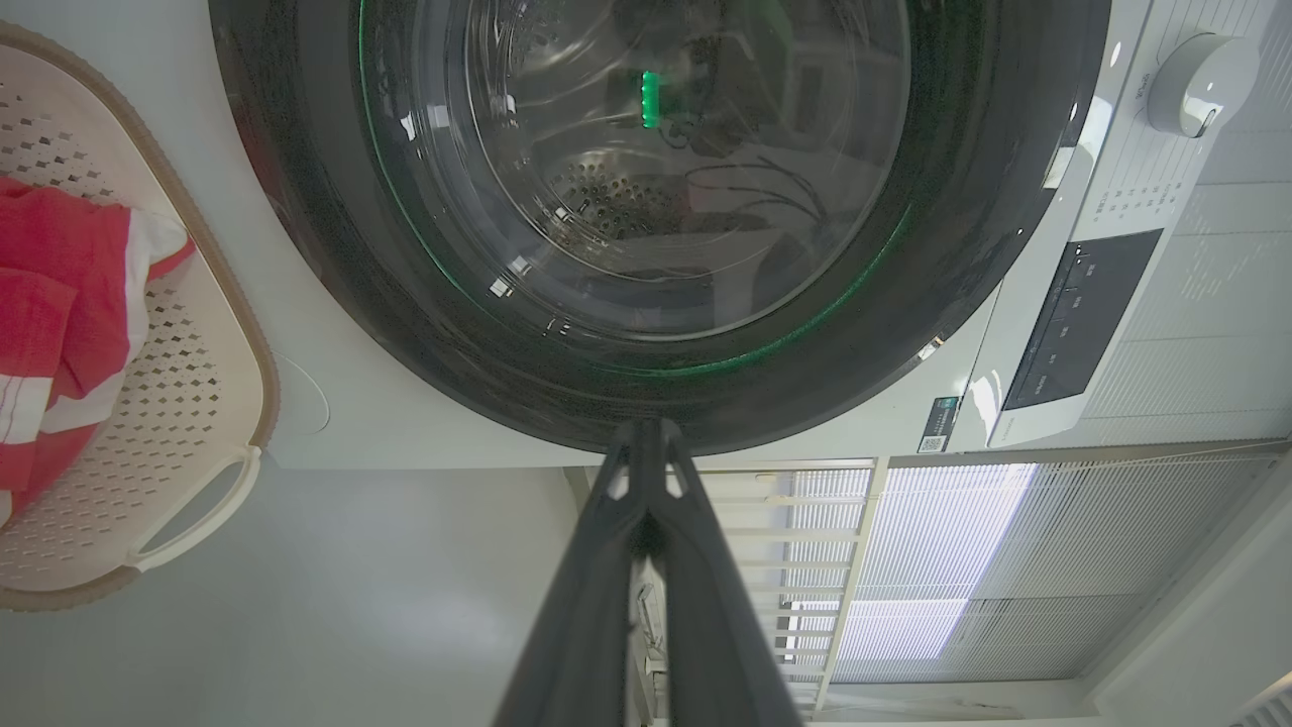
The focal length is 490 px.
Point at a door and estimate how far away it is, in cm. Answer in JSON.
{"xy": [323, 222], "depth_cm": 31.7}
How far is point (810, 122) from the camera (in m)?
0.32
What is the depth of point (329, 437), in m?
0.50
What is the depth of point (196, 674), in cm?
45.7
